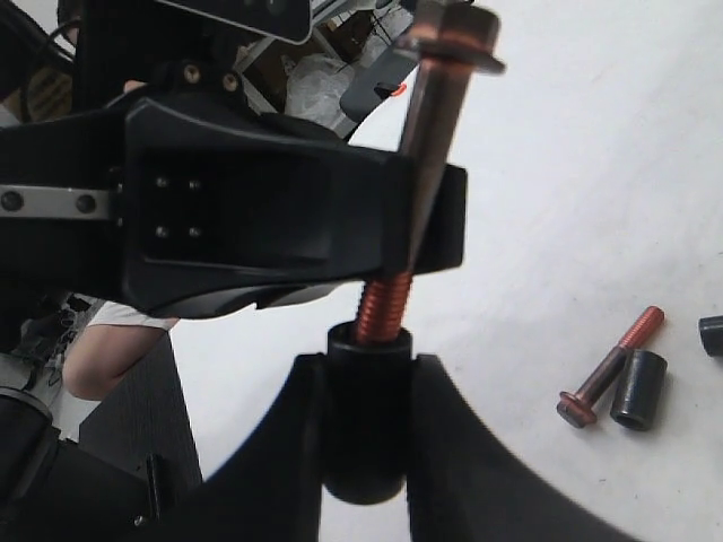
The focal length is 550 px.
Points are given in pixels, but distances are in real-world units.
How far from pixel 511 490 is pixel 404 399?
3.4 cm

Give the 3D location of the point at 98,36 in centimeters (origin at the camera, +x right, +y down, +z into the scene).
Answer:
(-8.5, -6.6, 17.4)

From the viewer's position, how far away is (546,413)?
0.296 metres

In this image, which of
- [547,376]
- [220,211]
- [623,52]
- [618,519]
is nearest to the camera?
[220,211]

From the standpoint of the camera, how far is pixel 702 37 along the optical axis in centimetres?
41.3

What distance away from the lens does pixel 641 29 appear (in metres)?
0.471

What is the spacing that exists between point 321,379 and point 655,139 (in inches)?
13.90

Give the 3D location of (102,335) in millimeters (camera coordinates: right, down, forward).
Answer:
(-673, 221, 1401)

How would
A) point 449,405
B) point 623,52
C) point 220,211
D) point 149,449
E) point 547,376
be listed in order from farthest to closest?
point 149,449, point 623,52, point 547,376, point 220,211, point 449,405

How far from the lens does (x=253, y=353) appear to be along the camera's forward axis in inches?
21.11

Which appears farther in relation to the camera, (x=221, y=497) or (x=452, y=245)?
(x=452, y=245)

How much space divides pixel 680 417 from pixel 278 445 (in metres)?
0.235

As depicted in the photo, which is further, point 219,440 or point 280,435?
point 219,440

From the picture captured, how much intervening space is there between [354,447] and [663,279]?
0.259 m

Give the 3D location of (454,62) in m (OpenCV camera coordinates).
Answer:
(0.014, -0.031, 0.093)

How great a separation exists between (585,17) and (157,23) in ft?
1.604

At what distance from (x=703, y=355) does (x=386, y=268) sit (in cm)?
23.1

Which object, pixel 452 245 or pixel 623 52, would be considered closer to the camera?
pixel 452 245

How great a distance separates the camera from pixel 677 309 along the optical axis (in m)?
0.287

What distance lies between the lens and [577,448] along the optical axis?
0.273m

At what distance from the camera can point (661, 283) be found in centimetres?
30.3

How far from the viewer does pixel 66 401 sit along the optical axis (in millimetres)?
2908

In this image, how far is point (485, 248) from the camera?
41.6 centimetres
